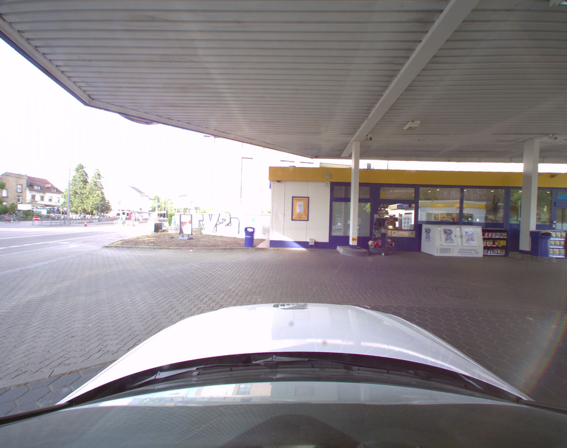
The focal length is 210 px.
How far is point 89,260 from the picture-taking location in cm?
796

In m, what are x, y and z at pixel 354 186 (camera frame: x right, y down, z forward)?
(2.63, -1.40, 8.38)

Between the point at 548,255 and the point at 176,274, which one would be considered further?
the point at 548,255

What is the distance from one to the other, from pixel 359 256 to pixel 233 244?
6.08 m

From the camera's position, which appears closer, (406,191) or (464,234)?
(464,234)

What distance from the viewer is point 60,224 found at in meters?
30.2

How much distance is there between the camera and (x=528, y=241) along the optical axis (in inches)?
323

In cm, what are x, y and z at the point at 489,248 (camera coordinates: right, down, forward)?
(853, 108, 895)

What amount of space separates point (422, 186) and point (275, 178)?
20.9 feet

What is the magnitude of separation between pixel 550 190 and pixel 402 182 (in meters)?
6.21

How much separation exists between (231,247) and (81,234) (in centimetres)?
1793

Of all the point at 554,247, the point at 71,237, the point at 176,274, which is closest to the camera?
the point at 176,274

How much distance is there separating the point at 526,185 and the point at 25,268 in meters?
18.2

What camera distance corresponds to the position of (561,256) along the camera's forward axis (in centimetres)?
843

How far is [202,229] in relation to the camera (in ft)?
61.5

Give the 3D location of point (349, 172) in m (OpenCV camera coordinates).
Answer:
(2.67, -2.14, 9.18)

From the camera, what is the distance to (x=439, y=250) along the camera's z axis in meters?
8.26

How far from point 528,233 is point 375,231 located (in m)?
5.83

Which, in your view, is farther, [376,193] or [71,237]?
[71,237]

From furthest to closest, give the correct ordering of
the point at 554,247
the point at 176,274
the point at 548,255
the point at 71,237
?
the point at 71,237 > the point at 554,247 > the point at 548,255 > the point at 176,274

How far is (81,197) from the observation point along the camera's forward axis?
206 ft

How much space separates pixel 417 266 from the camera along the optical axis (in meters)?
6.65

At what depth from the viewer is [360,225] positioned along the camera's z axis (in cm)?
934
